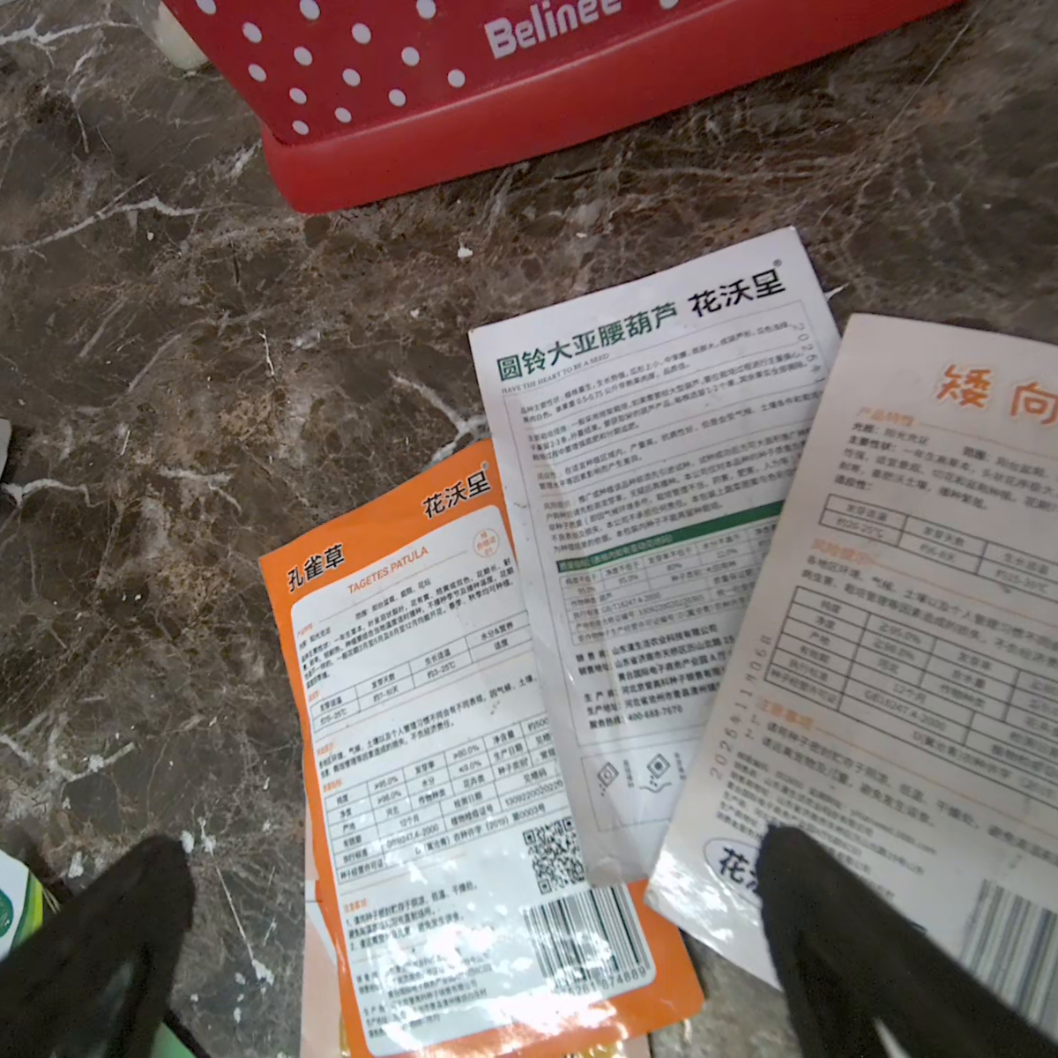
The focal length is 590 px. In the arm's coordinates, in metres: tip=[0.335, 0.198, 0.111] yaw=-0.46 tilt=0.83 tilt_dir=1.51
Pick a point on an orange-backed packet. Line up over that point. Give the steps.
Orange-backed packet: pixel (488, 957)
Spot straight below the gripper: (590, 798)
Offset right in the image ≈ -0.032 m
Offset up in the image ≈ -0.041 m
Image right, in the arm's axes = (cos(yaw), sin(yaw)) = (cos(-0.46), sin(-0.46)) = (0.896, -0.444)
Image up, in the arm's axes = (-sin(yaw), cos(yaw)) = (0.444, 0.896)
Move = offset right × image right + offset up × image up = -0.032 × (0.896, -0.444) + (-0.041) × (0.444, 0.896) = (-0.047, -0.023) m
Goal = tip + move = (0.335, 0.198) + (-0.047, -0.023) = (0.288, 0.175) m
Distance to move = √((-0.047)² + (-0.023)²) = 0.052 m
Lined up before moving (within 0.02 m)? 0.052 ≥ 0.02, so no
